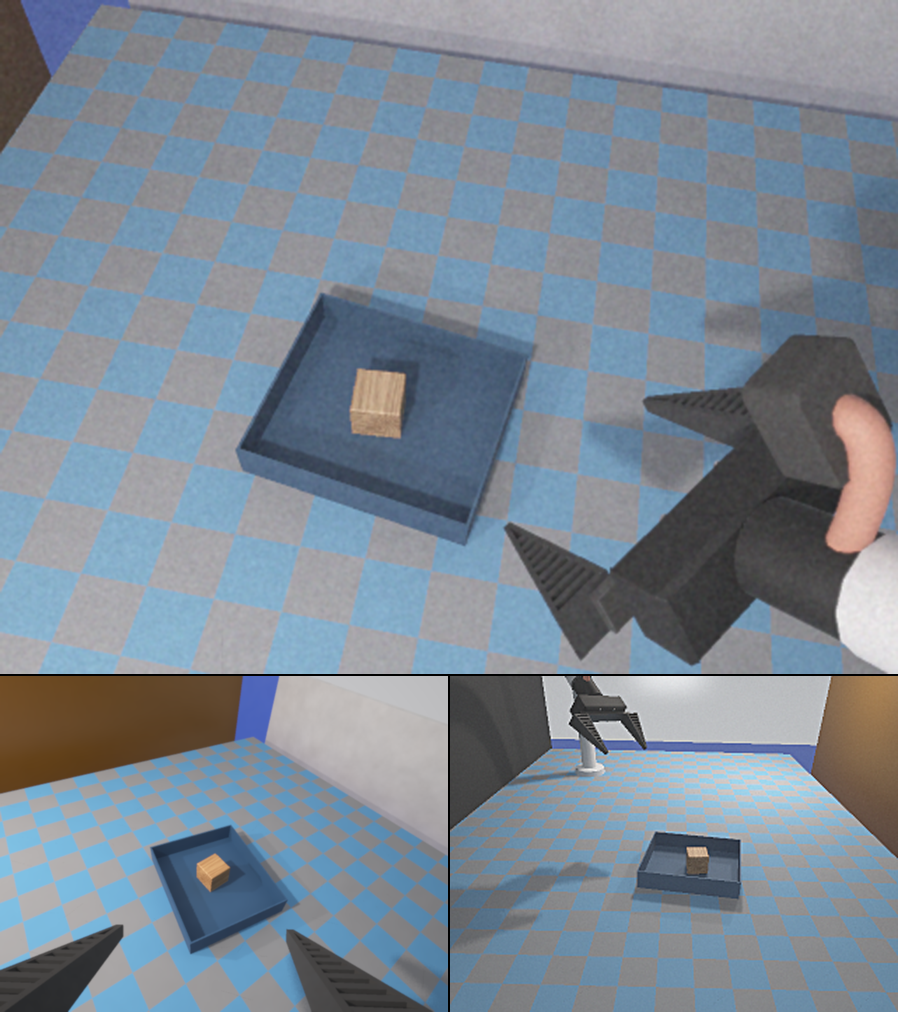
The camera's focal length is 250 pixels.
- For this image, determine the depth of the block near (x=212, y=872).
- 0.360 m.
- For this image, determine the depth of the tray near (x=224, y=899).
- 0.372 m.
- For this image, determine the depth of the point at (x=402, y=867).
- 0.460 m.
